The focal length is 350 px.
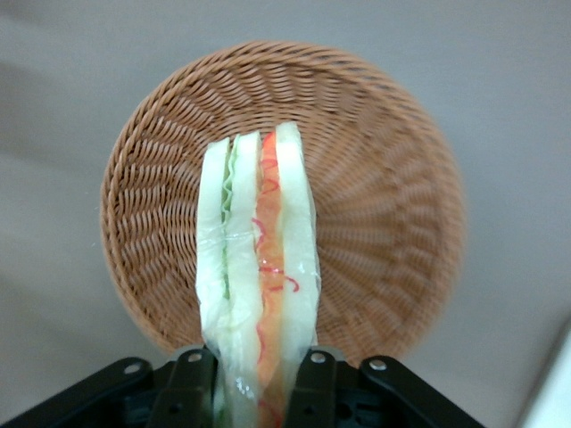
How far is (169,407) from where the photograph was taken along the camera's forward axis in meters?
0.09

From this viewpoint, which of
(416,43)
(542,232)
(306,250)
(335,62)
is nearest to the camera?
(306,250)

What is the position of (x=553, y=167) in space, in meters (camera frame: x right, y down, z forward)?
(0.231, -0.045, 0.299)

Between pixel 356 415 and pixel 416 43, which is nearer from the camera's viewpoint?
pixel 356 415

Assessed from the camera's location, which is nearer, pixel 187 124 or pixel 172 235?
pixel 187 124

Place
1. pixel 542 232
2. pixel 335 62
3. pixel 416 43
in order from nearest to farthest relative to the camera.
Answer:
1. pixel 335 62
2. pixel 416 43
3. pixel 542 232

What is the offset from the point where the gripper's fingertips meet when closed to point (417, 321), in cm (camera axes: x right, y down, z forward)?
(11.7, 3.1, 11.6)

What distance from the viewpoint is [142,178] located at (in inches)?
11.68

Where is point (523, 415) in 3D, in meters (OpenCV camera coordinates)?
(0.236, 0.197, 0.346)

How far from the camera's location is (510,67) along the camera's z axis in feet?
0.94

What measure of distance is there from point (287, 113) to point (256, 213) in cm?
18.5

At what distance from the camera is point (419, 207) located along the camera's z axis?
28.5 centimetres

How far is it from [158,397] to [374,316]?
25.2 cm

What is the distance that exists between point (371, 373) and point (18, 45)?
40.1 centimetres

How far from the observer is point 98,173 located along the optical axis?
333mm

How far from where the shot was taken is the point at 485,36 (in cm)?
28.4

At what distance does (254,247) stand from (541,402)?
1.237 ft

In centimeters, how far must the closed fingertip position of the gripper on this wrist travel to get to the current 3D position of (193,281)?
18.9

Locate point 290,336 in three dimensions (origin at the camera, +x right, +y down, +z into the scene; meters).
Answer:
(0.001, 0.041, 0.120)

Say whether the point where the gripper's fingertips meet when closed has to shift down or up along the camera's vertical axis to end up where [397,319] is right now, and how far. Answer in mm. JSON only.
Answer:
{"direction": "down", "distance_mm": 34}

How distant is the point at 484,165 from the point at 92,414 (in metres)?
0.32

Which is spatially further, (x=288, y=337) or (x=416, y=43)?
(x=416, y=43)

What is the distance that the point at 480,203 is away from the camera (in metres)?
0.31

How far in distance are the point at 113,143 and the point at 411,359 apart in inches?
14.14

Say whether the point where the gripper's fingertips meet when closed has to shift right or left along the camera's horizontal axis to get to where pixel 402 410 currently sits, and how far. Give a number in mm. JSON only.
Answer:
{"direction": "right", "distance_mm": 43}

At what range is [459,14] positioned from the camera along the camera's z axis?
0.926ft

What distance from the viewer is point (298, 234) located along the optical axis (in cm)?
13.2
